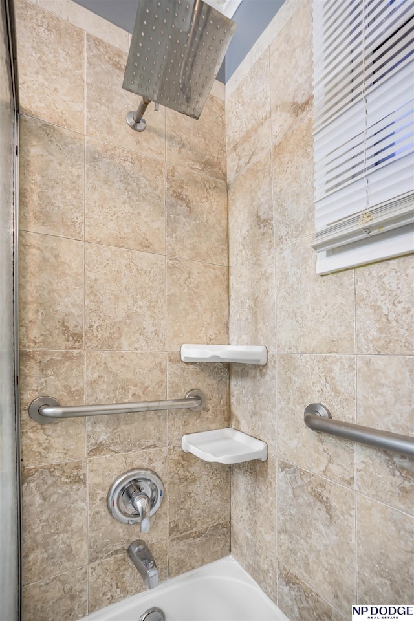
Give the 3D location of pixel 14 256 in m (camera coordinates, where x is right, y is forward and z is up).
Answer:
(-0.51, 0.83, 0.14)

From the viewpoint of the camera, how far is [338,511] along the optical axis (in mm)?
764

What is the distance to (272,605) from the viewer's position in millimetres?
957

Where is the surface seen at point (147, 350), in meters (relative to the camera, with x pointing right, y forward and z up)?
(-0.20, 1.06, -0.13)

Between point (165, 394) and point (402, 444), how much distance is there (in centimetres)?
71

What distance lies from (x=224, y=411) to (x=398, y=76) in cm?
109

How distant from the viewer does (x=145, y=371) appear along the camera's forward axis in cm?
105

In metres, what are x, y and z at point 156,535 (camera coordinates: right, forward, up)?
(-0.17, 1.04, -0.75)

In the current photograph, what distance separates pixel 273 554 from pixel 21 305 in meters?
1.06

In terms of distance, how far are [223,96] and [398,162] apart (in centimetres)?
94

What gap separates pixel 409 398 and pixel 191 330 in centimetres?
70

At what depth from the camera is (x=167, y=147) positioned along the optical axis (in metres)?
1.15

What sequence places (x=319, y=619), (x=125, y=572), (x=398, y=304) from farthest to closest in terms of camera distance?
(x=125, y=572)
(x=319, y=619)
(x=398, y=304)

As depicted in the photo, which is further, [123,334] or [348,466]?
[123,334]

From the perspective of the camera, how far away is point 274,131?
1.03 meters

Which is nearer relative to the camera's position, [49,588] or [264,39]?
[49,588]

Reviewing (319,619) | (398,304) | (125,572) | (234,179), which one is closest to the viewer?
(398,304)

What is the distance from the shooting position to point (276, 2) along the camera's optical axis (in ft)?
3.38

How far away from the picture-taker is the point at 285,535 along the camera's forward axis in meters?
0.92

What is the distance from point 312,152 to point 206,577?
143 centimetres

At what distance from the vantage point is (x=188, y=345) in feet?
3.61

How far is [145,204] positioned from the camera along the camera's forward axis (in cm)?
109

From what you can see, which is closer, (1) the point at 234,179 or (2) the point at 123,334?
(2) the point at 123,334
